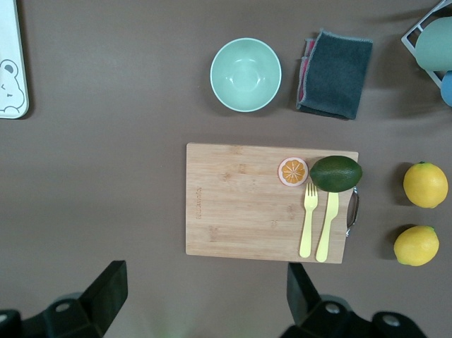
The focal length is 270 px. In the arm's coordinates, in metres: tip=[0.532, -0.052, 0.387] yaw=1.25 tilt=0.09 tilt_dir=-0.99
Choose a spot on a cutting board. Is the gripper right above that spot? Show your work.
Cutting board: pixel (240, 204)
Spot straight below the gripper: (231, 164)
Gap right in the picture ≈ 0.017 m
Gap up in the picture ≈ -0.082 m
Picture right, in the arm's axes = (cos(yaw), sin(yaw)) = (cos(1.25), sin(1.25)) = (0.315, 0.949)
Picture up, in the arm's axes = (-sin(yaw), cos(yaw)) = (-0.949, 0.315)
Move = gap right * picture right + gap up * picture up = 0.017 * (0.315, 0.949) + (-0.082) * (-0.949, 0.315) = (0.083, -0.010) m
New position = tip + move = (0.532, -0.052) + (0.083, -0.010) = (0.615, -0.062) m
Distance to move = sqrt(0.083^2 + (-0.010)^2) = 0.084 m
Lined up (within 0.02 m)? 0.084 >= 0.02, so no
